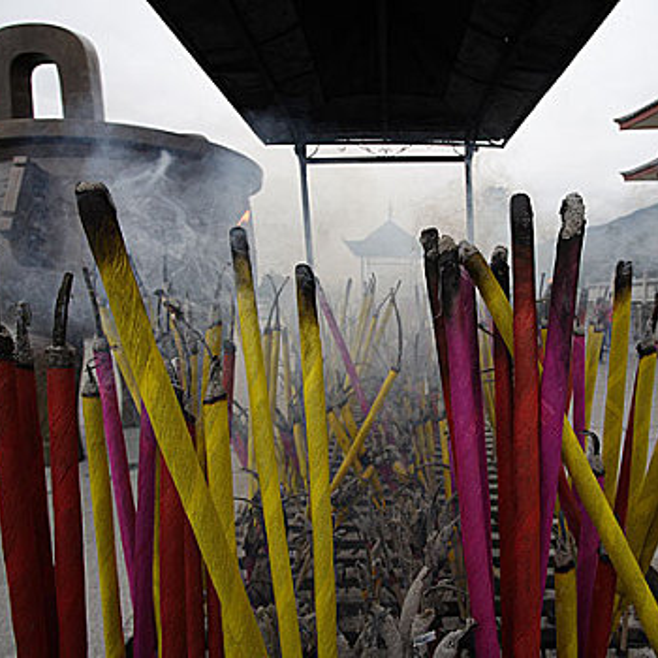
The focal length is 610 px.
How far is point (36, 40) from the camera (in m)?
2.706
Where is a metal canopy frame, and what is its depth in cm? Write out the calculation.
Location: (380, 160)
Endpoints: (299, 188), (472, 173)
Apparent size = √((472 - 299)² + (188 - 173)²) = 174 px
Physical size ≈ 111.3 cm
Distance = focal length · physical size / apparent size = 610 · 111.3 / 174 = 390.2 cm
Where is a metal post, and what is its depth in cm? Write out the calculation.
Location: (305, 203)
Endpoints: (299, 143), (311, 266)
Apparent size = √((311 - 299)² + (266 - 143)²) = 124 px
Physical size ≈ 79.1 cm
Distance = focal length · physical size / apparent size = 610 · 79.1 / 124 = 389.1 cm
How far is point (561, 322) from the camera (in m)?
0.993
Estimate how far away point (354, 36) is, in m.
2.994
